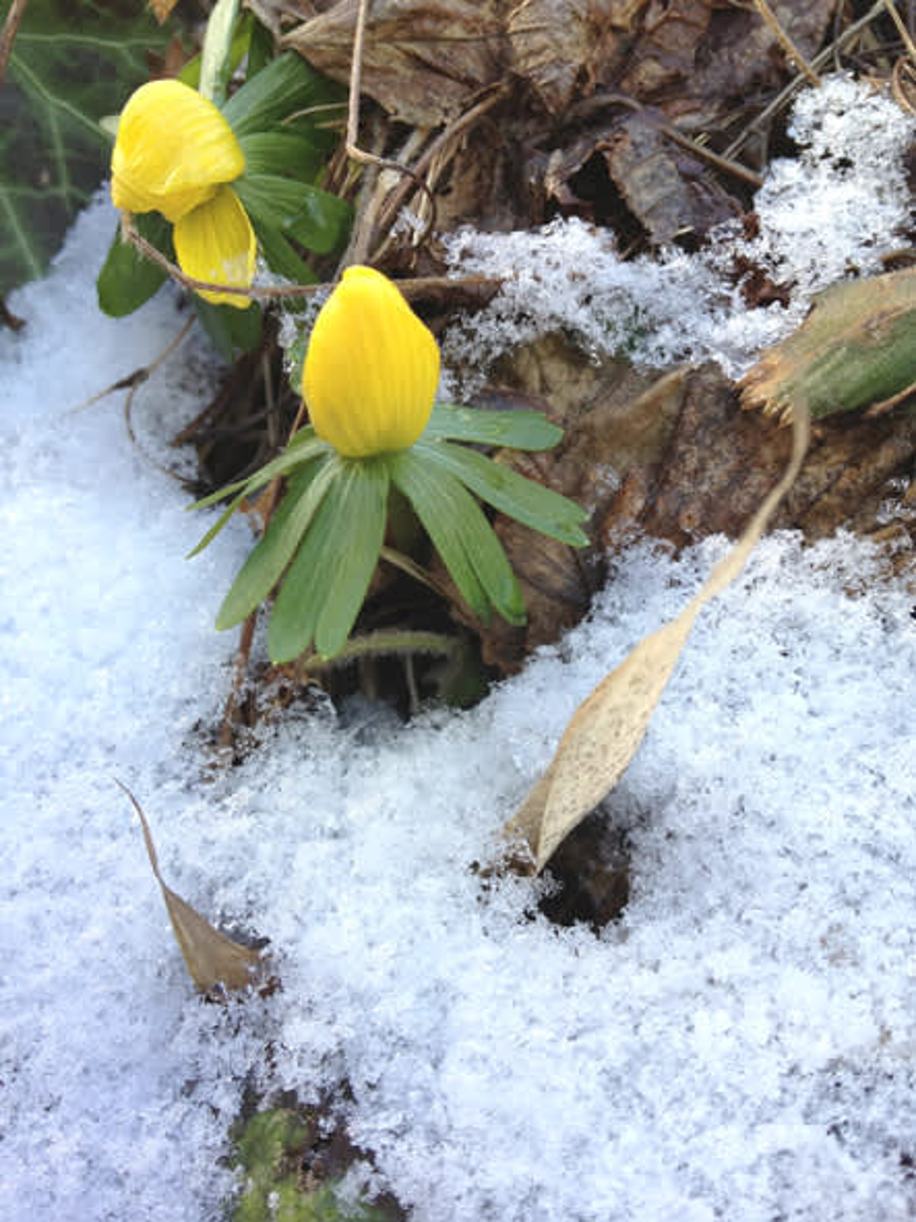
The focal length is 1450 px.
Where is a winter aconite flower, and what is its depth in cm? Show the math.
Position in the image: (375, 466)
Edges: (300, 656), (437, 346)
Span in the image = sqrt((437 - 300)^2 + (656 - 346)^2) = 339 px
Real span ≈ 4.5 cm
Distance = focal length * real span / span in the image = 1450 * 4.5 / 339 = 19.2 cm
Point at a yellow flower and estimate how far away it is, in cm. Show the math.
Position in the image: (187, 182)
Edges: (143, 85), (242, 309)
Span in the image = sqrt((242 - 143)^2 + (309 - 85)^2) = 245 px
Real span ≈ 3.5 cm
Distance = focal length * real span / span in the image = 1450 * 3.5 / 245 = 20.7 cm
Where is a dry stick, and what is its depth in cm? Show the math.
Position in the image: (300, 288)
Edges: (123, 234), (499, 284)
Span in the image = sqrt((499 - 123)^2 + (284 - 234)^2) = 379 px
Real span ≈ 5.6 cm
Distance = focal length * real span / span in the image = 1450 * 5.6 / 379 = 21.4 cm
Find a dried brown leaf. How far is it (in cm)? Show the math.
Position in the image: (629, 699)
Edges: (530, 848), (807, 418)
Span in the image = sqrt((807 - 530)^2 + (848 - 418)^2) = 511 px
Real span ≈ 6.2 cm
Distance = focal length * real span / span in the image = 1450 * 6.2 / 511 = 17.6 cm
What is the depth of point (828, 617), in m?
0.199
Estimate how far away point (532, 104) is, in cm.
22.2
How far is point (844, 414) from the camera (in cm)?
20.1
